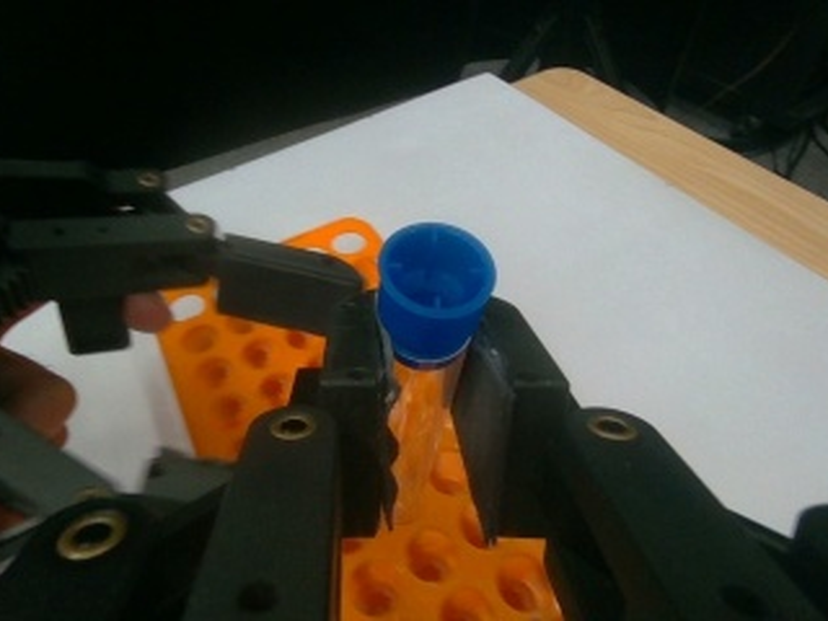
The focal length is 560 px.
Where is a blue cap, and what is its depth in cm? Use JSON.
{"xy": [435, 260], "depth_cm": 8.1}
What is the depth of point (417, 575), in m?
0.193
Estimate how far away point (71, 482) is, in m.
0.100
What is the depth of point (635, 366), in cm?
29.6
